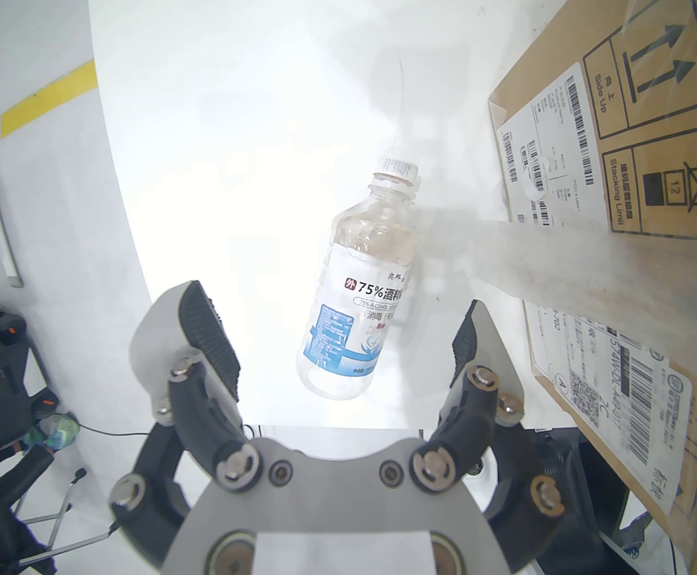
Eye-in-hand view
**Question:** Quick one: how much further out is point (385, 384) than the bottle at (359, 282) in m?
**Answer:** 0.089

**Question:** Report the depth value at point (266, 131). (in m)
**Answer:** 0.215

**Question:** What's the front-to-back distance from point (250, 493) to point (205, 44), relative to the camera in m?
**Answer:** 0.151

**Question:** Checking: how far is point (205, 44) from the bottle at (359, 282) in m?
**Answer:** 0.239

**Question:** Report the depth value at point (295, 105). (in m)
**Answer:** 0.206

